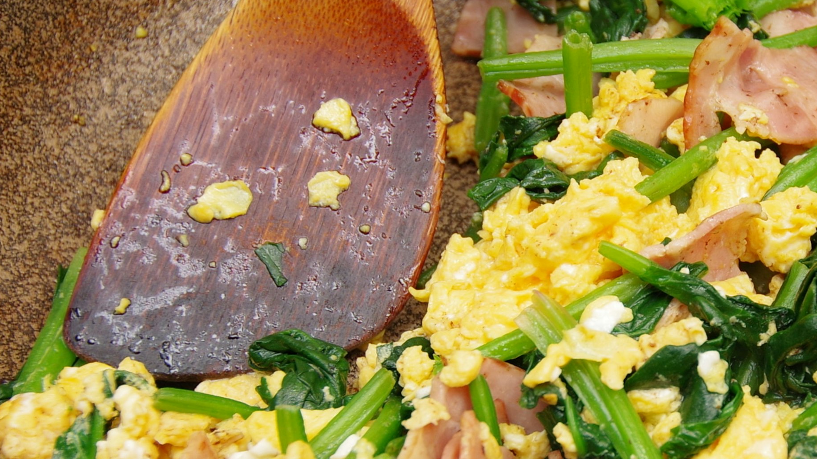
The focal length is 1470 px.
**Is the cooked greens and egg mixture less than 6 inches away from where the picture was taken?
(1) Yes
(2) No**
(2)

**Tell me the distance between the camera and the wooden spatula blade.
(1) 26 inches
(2) 106 inches
(3) 13 inches
(4) 52 inches**
(3)

**What distance separates the cooked greens and egg mixture at [581, 316] from the wooden spatula blade at [277, 167]?
(1) 3 inches
(2) 1 inch**
(1)

**What's the camera's distance to the spot at pixel [791, 345]?
(1) 5 inches
(2) 11 inches**
(2)

**Let me know the depth of the spot at pixel [42, 349].
(1) 18 inches
(2) 12 inches**
(2)

**Next: the spot at pixel [739, 229] or the spot at pixel [507, 89], which is closer to the camera?
(1) the spot at pixel [739, 229]
(2) the spot at pixel [507, 89]**
(1)

**Calculate the distance from the spot at pixel [42, 349] to the spot at pixel [791, 345].
(1) 10 inches
(2) 6 inches
(3) 3 inches**
(2)

